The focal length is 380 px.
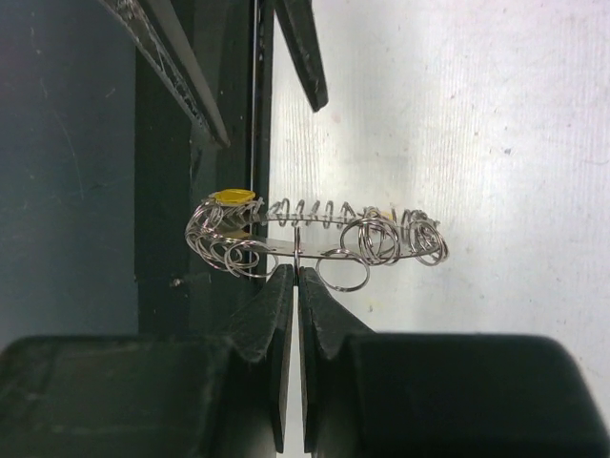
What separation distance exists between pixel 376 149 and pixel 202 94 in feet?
0.873

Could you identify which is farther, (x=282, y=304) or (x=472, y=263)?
(x=472, y=263)

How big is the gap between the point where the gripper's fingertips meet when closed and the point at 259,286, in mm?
249

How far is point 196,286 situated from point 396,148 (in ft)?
0.822

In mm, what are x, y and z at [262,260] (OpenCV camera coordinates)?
(-42, 34, 390)

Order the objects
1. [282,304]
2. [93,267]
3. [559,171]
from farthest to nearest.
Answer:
1. [93,267]
2. [559,171]
3. [282,304]

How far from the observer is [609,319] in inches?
12.42

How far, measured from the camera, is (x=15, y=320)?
46.8 centimetres

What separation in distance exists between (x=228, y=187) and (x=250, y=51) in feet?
0.460

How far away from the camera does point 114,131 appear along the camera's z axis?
42.2 centimetres

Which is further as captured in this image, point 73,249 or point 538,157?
point 73,249

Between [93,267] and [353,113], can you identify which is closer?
[353,113]

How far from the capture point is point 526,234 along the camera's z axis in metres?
0.328

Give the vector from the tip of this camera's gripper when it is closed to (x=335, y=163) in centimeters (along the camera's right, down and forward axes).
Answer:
(3.5, -8.1, 21.6)

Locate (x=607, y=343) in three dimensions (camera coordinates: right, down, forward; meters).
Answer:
(0.260, 0.098, 0.316)

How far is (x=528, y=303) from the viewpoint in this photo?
330mm

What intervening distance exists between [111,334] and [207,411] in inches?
18.29

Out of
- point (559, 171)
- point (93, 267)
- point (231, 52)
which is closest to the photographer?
point (559, 171)

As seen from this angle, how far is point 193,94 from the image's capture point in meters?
0.109

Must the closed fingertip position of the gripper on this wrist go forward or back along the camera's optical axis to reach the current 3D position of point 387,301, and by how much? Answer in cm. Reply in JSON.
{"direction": "forward", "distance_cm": 20.9}

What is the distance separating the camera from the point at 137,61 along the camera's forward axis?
41.1 centimetres

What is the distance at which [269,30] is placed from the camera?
1.230ft

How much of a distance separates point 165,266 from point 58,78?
259 millimetres

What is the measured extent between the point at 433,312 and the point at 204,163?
27.3 centimetres

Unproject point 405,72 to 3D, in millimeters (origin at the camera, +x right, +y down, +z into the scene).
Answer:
(95, -144, 346)

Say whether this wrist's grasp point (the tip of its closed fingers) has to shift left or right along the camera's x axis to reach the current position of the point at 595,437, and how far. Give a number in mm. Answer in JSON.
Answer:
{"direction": "right", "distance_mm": 25}

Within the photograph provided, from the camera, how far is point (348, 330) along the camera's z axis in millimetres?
83
